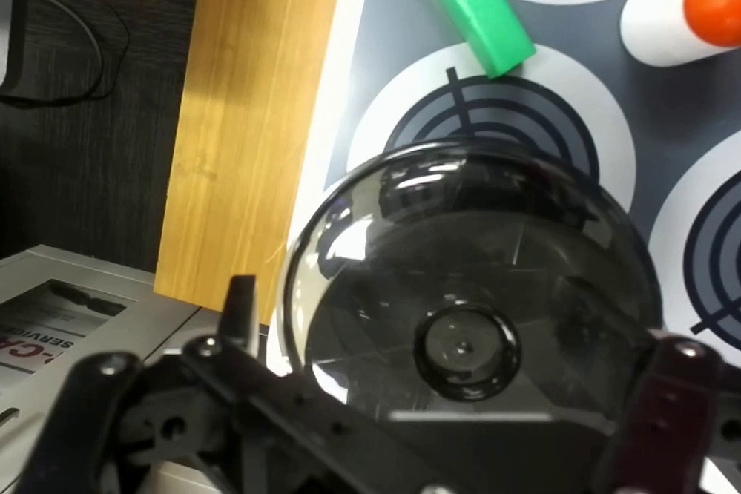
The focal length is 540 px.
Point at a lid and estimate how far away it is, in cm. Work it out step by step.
Pixel: (469, 288)
Edge pixels: (285, 275), (656, 283)
Size in the image = sqrt((656 - 285)^2 + (283 - 275)^2) = 371 px
True size: about 11.1 cm
Distance from the camera = focal length * true size / size in the image = 540 * 11.1 / 371 = 16.2 cm
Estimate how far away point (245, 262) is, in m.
0.820
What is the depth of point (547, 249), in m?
0.157
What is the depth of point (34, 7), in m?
1.140
